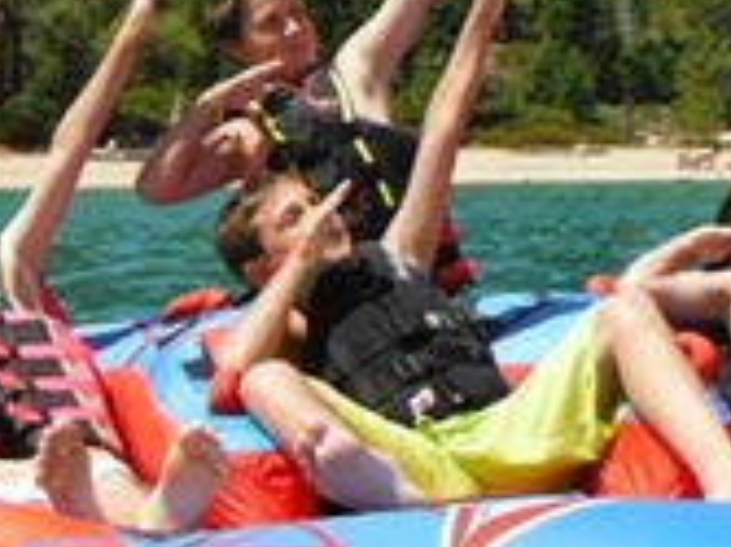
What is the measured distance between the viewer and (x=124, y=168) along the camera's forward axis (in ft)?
113

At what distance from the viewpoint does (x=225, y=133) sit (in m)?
5.33

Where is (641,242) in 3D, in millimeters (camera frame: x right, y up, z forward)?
(2580, 285, 18112)

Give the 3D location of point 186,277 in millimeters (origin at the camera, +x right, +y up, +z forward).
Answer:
(-1327, -33, 14226)

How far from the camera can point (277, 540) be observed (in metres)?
3.11

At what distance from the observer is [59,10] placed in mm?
38178

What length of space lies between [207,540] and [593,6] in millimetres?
44358

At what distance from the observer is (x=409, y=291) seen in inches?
176

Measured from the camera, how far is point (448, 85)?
17.4ft

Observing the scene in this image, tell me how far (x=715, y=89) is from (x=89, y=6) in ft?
47.9

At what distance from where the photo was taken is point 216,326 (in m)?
4.99

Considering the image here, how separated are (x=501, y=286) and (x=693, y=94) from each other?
104 feet

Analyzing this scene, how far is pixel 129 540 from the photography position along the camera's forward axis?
3.20m

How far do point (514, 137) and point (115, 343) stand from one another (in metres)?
34.2

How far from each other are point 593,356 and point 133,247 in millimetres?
14010

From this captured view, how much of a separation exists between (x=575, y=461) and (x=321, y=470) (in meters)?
0.57

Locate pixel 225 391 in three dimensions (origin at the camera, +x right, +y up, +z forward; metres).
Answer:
(-0.32, -0.27, 4.33)

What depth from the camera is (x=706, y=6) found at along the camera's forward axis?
45.3 metres
